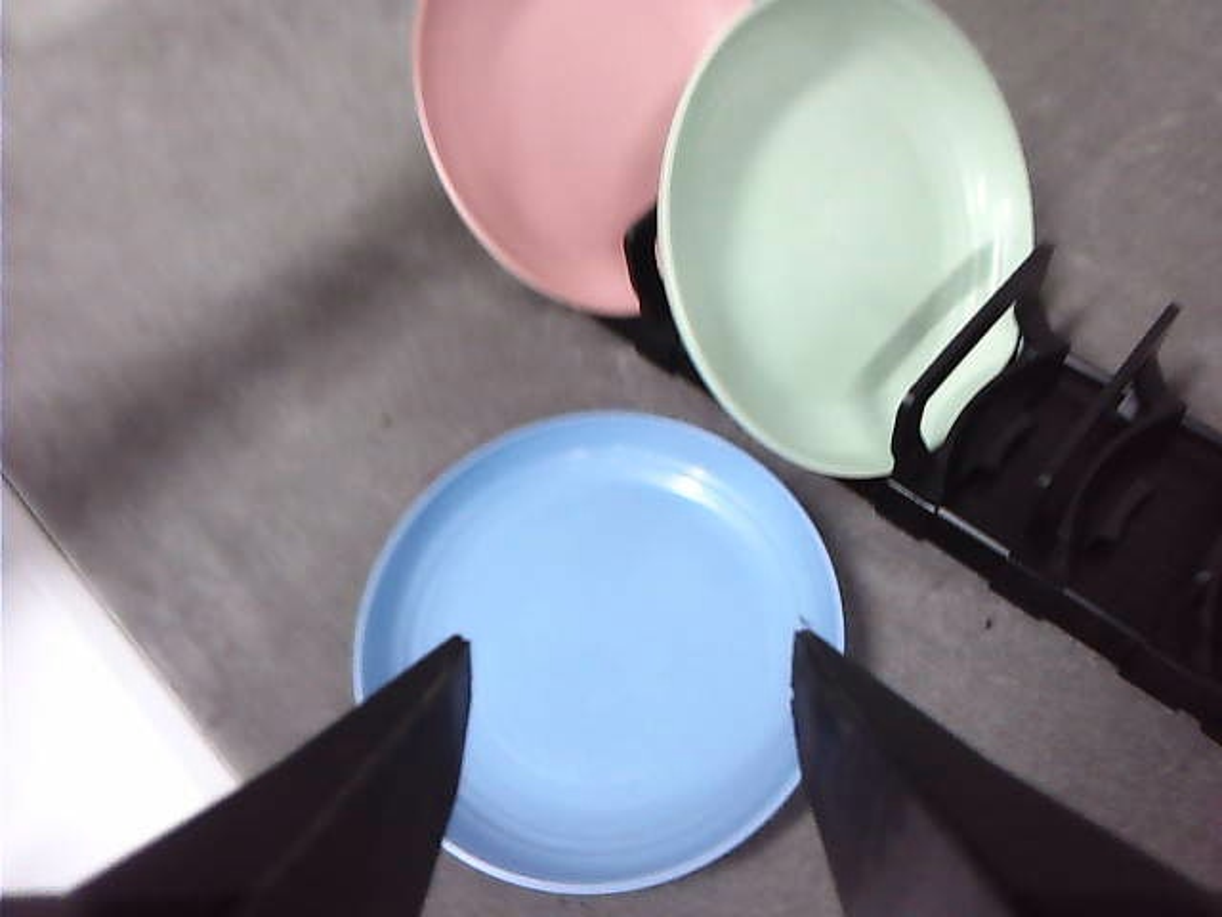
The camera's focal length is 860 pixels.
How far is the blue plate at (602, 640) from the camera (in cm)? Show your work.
Physical size ≈ 20.2 cm
Opposite edges: (486, 443), (727, 853)
Apparent size = √((727 − 486)² + (853 − 443)²) = 476 px
Distance = focal length × physical size / apparent size = 860 × 20.2 / 476 = 36.5 cm
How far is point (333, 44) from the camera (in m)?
0.626
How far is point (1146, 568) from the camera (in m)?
0.354
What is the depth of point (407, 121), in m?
0.572
